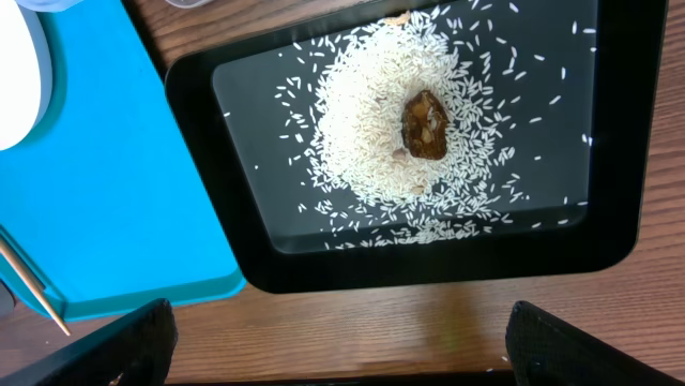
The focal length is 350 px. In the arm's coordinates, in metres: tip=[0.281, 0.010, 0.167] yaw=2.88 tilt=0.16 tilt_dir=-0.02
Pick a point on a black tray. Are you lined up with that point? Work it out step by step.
Black tray: at (581, 247)
Spot straight below the gripper: (378, 133)
Gap right in the picture ~ 0.147 m
Gap up in the picture ~ -0.069 m
Picture right, in the arm's axes = (cos(yaw), sin(yaw)) = (cos(2.88), sin(2.88)) = (-0.966, 0.259)
Picture up, in the arm's axes = (-sin(yaw), cos(yaw)) = (-0.259, -0.966)
Move = gap right * picture right + gap up * picture up = 0.147 * (-0.966, 0.259) + (-0.069) * (-0.259, -0.966) = (-0.124, 0.105) m
Target = tip + move = (0.281, 0.010) + (-0.124, 0.105) = (0.157, 0.115) m
Length of the move = sqrt((-0.124)**2 + 0.105**2) = 0.162 m
Lined up (within 0.02 m)? 0.162 >= 0.02, so no
